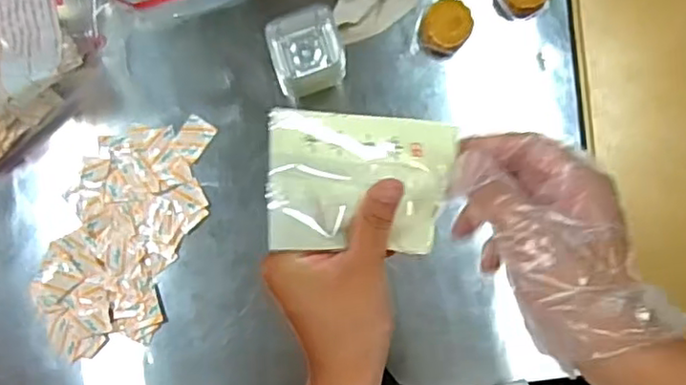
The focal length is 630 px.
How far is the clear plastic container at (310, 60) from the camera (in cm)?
64.0
